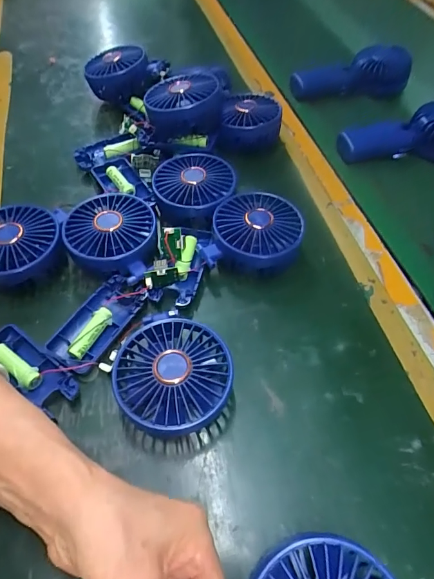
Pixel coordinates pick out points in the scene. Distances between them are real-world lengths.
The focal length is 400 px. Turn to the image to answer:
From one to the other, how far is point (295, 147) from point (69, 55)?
0.443m

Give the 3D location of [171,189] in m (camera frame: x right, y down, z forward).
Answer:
(-0.047, -0.104, 0.414)

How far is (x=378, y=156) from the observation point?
519 millimetres

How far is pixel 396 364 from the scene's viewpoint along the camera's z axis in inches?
13.10

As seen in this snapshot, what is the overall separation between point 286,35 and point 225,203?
2.831ft

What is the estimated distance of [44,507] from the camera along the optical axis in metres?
0.213

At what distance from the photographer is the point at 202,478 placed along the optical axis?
0.283 m

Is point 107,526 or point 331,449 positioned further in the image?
point 331,449

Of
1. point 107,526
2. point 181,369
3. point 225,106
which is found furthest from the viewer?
point 225,106

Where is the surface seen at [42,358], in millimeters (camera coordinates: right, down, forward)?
(-142, 56, 323)

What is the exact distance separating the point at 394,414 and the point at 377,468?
44 millimetres

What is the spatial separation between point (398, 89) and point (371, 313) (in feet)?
1.412

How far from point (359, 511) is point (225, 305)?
195 mm

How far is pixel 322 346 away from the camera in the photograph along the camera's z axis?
1.120ft

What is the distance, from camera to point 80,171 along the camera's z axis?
48.4 centimetres

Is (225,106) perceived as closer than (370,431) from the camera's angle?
No

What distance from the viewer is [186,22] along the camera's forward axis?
0.834 metres

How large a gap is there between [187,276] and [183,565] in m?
0.232

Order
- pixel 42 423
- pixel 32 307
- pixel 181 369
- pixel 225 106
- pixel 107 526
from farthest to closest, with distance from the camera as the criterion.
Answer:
pixel 225 106 > pixel 32 307 > pixel 181 369 > pixel 42 423 > pixel 107 526

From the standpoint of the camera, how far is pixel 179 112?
1.427ft

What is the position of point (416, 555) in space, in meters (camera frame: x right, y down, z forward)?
(0.130, 0.173, 0.257)

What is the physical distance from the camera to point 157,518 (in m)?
0.213
